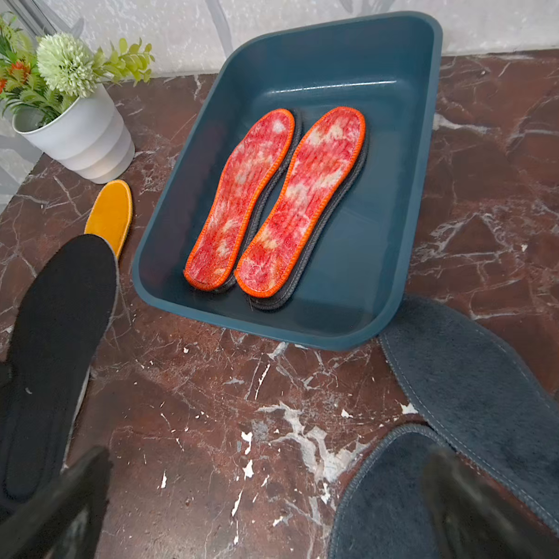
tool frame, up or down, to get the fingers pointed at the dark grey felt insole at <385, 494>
down
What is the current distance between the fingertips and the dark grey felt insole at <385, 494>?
0.185 meters
